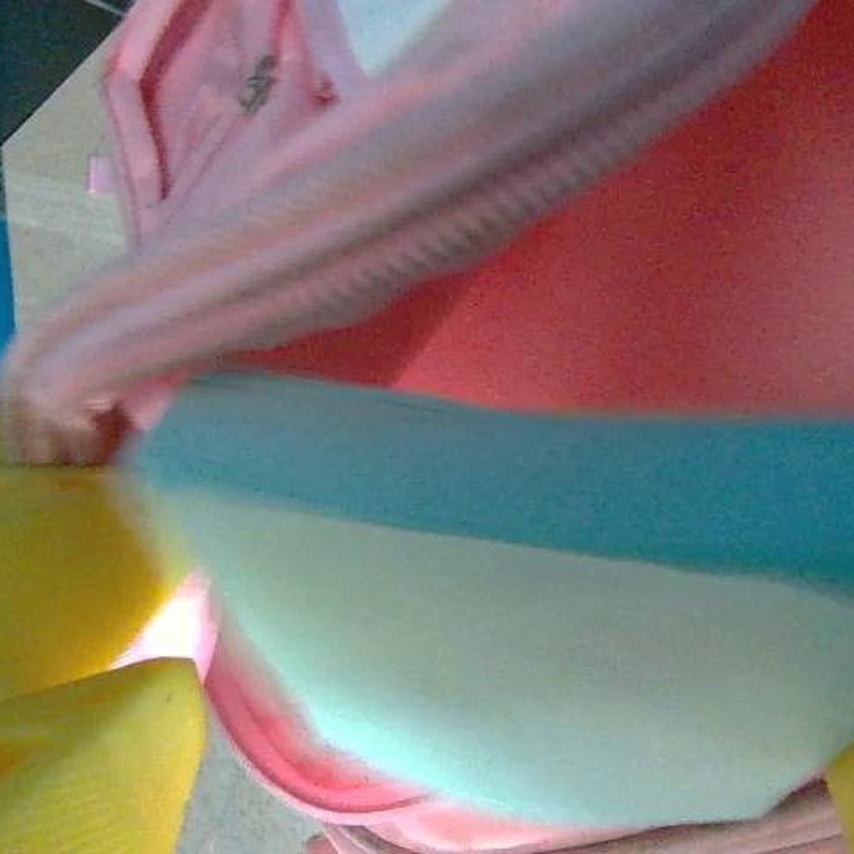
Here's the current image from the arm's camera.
What planar move lines the claw up with the teal block at (548, 507), no forward motion?
Answer: I'd say 0.4 centimeters to the right and 3.7 centimeters up.
How far away from the viewer does the teal block at (548, 507) sit?
Answer: About 6.6 centimeters from the camera.
